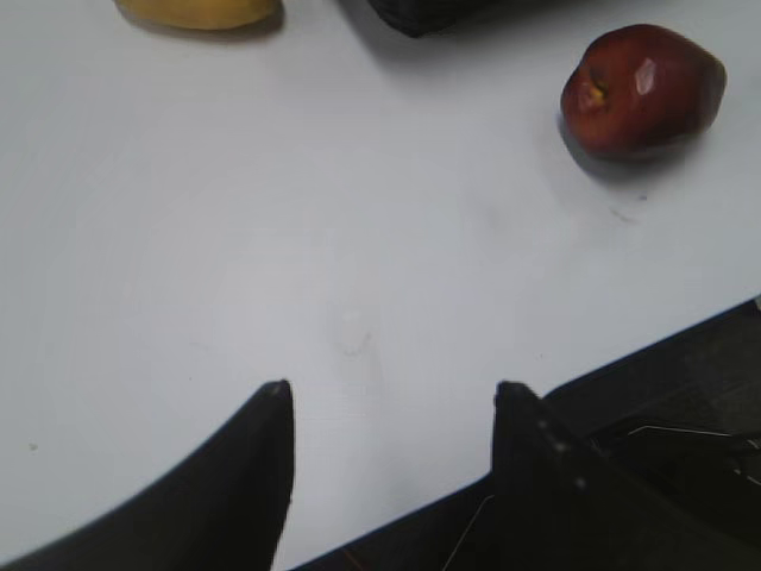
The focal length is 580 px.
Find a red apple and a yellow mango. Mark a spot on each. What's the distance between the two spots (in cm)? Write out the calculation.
Red apple: at (643, 92), depth: about 30.3 cm
Yellow mango: at (207, 18), depth: about 37.6 cm
Offset in the image plane: about 25.5 cm
Depth offset = 37.6 - 30.3 = 7.3 cm
Distance = sqrt(offset in the image plane^2 + depth offset^2) = sqrt(25.5^2 + 7.3^2) = 26.5 cm
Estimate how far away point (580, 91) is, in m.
0.331
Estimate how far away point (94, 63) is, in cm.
39.1
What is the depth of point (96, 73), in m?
0.389
